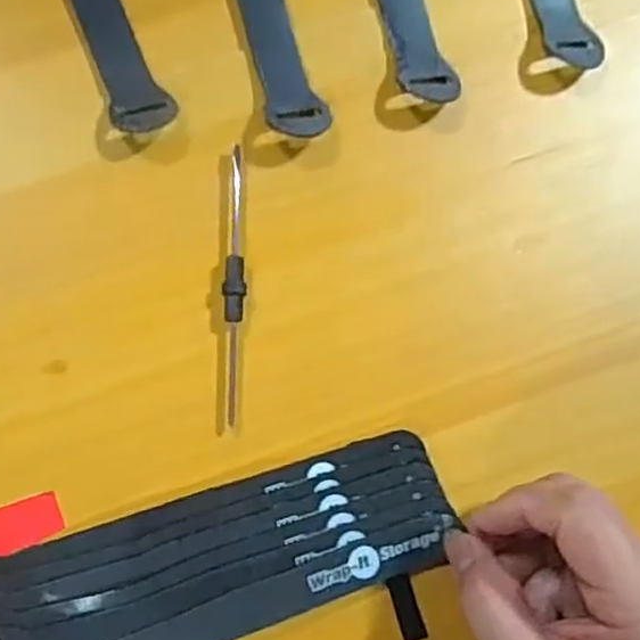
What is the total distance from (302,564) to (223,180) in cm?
16.1

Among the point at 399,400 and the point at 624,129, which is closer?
the point at 399,400

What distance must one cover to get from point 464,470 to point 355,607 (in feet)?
0.238

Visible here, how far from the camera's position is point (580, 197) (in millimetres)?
353

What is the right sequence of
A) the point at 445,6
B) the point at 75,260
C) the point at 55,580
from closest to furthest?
1. the point at 55,580
2. the point at 75,260
3. the point at 445,6

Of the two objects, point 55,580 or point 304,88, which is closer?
point 55,580

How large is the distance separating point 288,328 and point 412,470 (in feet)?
0.253

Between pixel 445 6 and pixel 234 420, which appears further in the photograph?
pixel 445 6

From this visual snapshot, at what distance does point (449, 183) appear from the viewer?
0.342 m

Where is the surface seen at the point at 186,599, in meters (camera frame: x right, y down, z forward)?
(-0.054, 0.111, 0.288)

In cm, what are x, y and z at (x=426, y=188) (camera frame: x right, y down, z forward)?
(4.2, -5.3, 34.0)

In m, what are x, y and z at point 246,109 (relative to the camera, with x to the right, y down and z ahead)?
(-0.033, -0.086, 0.331)

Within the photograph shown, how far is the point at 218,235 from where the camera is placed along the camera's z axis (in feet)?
1.052

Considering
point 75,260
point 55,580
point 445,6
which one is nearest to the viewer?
point 55,580

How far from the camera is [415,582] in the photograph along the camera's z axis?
0.313 metres

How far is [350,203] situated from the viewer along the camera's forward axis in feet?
1.090

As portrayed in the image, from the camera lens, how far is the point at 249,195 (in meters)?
0.326

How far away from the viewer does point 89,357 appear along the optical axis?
1.011ft

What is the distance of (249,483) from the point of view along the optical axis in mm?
305

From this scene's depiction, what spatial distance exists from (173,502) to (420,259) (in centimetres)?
14.4

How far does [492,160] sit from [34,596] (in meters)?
0.263

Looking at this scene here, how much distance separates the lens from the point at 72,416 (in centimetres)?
30.2

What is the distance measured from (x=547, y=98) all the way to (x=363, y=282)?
0.115 meters
